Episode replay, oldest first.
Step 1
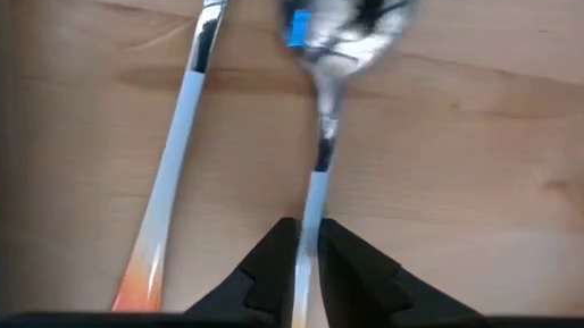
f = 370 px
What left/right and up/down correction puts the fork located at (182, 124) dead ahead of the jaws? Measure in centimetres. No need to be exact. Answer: left: 3 centimeters, up: 3 centimeters
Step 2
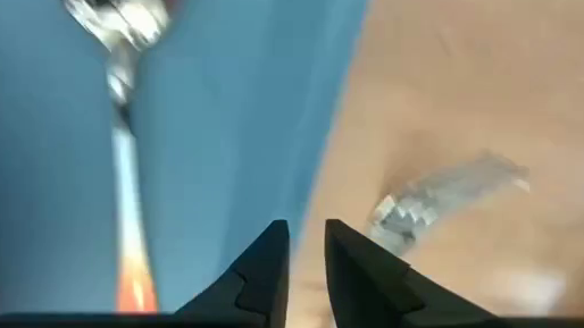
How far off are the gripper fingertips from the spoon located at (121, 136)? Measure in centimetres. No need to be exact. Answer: 7 centimeters
